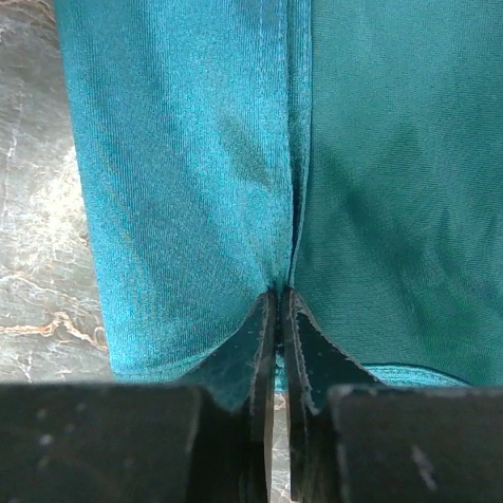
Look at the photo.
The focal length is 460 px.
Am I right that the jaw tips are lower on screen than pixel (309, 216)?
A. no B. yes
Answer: B. yes
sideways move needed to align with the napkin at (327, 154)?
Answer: 1.5 centimeters to the right
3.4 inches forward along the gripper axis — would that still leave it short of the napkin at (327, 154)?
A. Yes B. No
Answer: B. No
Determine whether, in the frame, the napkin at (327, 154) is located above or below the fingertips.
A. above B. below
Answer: A. above
